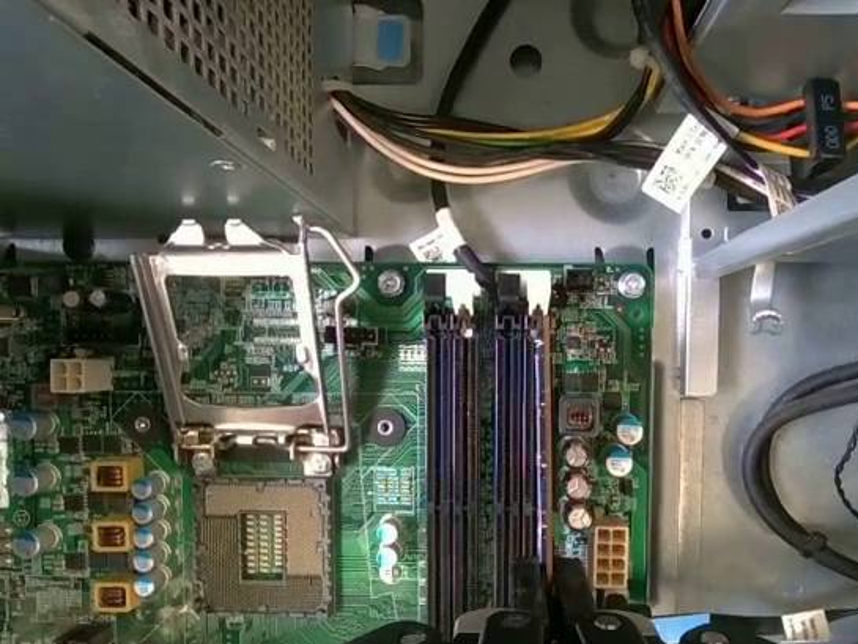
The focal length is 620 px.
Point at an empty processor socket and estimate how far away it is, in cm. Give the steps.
Location: (263, 544)
Edges: (263, 481), (263, 610)
Size in pixels = 610 - 481 = 129 px
True size ≈ 4.0 cm
Depth = focal length · true size / size in pixels = 620 · 4.0 / 129 = 19.2 cm
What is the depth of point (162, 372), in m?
0.177
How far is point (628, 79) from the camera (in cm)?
19.4
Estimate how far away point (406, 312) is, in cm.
18.8
